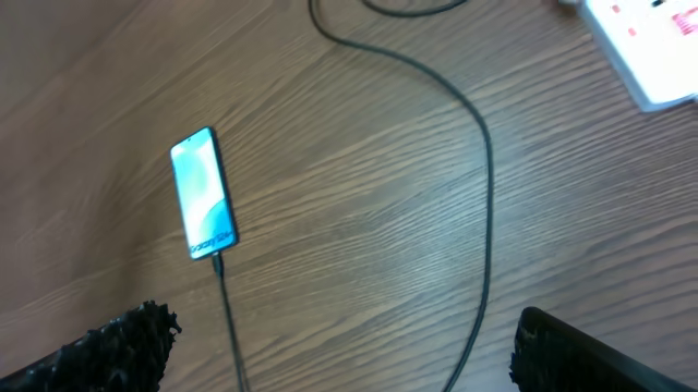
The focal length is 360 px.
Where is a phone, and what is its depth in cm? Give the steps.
Location: (197, 167)
Endpoints: (190, 136), (214, 252)
Size in the image = √((214 − 190)² + (252 − 136)²) = 118 px
Physical size ≈ 15.6 cm
Depth = focal length × physical size / size in the image = 360 × 15.6 / 118 = 47.6 cm
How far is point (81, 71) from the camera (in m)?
0.598
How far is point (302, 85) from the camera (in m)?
0.409
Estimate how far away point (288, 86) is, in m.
0.416
